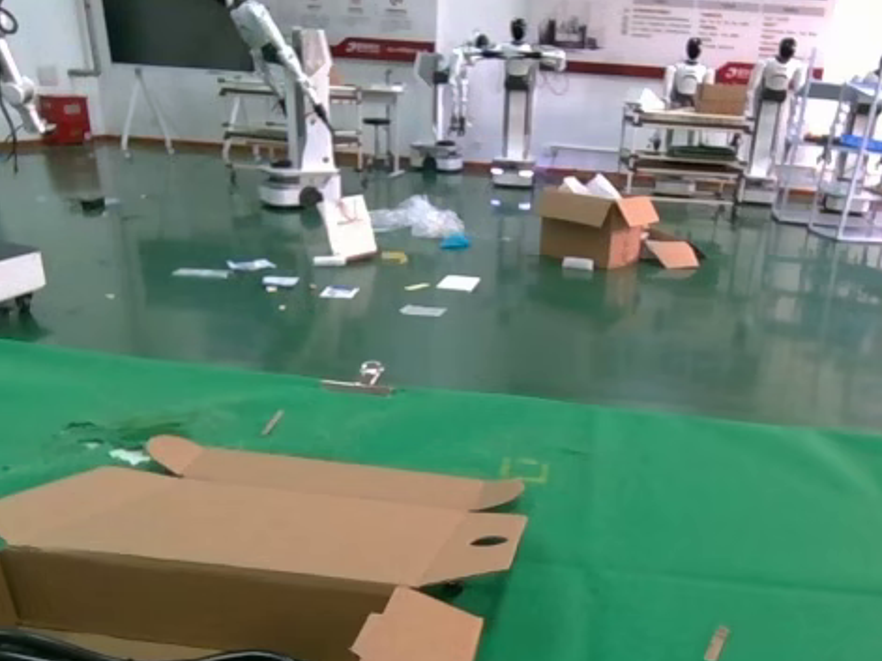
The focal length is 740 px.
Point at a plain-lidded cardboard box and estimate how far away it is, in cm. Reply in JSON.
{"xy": [590, 227], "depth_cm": 381.7}
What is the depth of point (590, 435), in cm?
69.0
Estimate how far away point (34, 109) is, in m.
2.456
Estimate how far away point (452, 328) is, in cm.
290.6
